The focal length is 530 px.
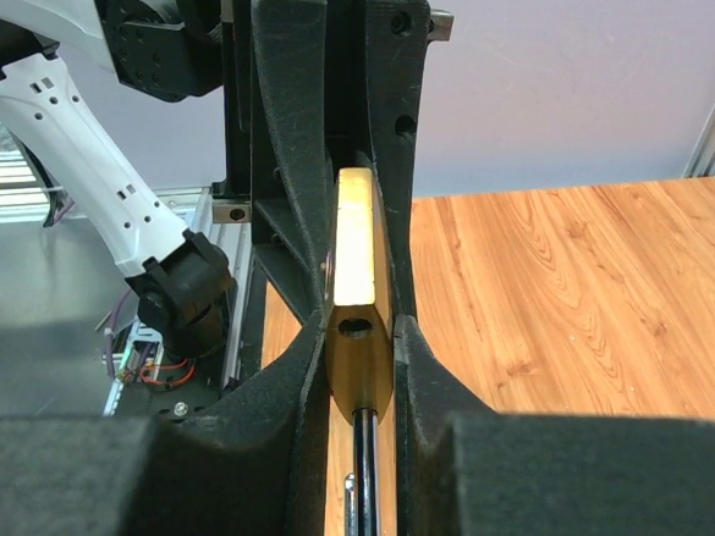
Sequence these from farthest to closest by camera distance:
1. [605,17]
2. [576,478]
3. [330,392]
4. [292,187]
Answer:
[605,17]
[292,187]
[330,392]
[576,478]

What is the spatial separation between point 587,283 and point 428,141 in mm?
308

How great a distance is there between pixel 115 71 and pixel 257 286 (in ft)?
1.322

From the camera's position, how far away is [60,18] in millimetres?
317

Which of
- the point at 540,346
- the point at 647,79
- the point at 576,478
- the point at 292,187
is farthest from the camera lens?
the point at 647,79

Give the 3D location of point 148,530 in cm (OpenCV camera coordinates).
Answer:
(-1.5, 2.0, 4.0)

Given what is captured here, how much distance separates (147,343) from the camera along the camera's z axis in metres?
0.615

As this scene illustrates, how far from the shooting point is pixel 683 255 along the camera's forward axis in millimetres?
681

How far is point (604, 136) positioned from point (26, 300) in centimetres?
84.0

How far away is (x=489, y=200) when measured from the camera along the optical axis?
784mm

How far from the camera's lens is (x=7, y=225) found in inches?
31.05

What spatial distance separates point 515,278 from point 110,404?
19.16 inches

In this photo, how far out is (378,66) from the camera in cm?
16.6

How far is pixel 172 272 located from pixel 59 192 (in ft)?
1.348

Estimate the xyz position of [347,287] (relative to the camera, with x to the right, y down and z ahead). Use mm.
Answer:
(-2, 4, 111)

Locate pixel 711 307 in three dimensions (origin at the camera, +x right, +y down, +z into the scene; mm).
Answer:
(434, 48, 614)

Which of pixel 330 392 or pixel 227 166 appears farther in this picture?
pixel 227 166

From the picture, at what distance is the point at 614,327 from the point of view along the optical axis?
0.600 meters

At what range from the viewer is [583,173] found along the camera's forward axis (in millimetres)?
835

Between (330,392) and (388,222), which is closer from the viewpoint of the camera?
(330,392)

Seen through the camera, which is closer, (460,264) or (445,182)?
(460,264)

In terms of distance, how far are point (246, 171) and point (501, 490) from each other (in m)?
0.193

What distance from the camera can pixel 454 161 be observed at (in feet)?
2.640
